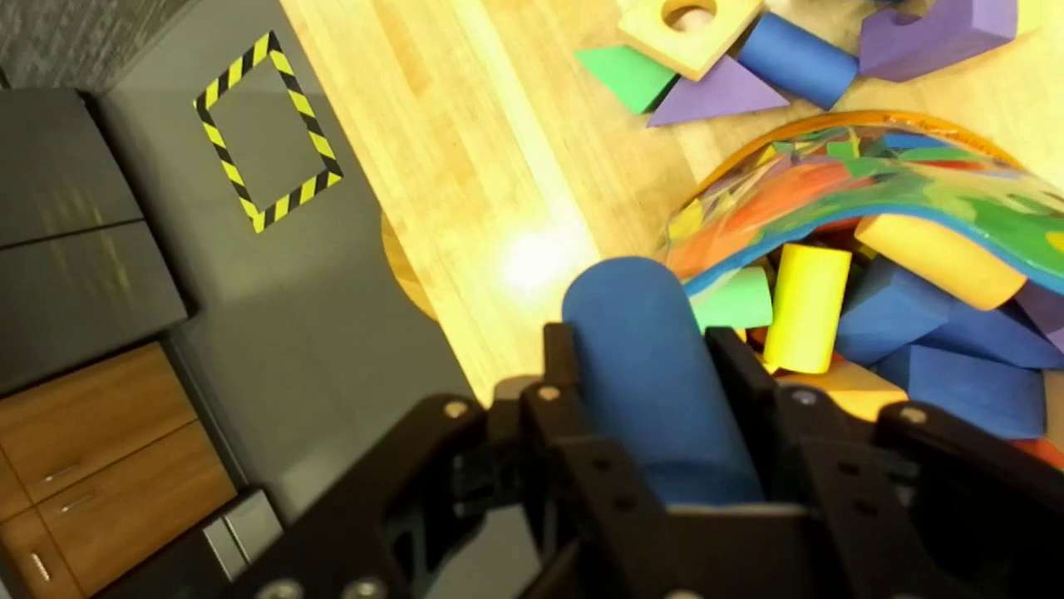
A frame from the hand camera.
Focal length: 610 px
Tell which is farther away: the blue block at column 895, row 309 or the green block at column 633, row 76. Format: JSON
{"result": "green block"}
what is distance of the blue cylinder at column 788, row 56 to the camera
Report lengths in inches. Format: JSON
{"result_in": 16.6}
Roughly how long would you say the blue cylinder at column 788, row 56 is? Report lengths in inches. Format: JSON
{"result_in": 3.0}
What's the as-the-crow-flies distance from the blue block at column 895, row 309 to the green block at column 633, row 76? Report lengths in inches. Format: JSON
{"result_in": 9.8}
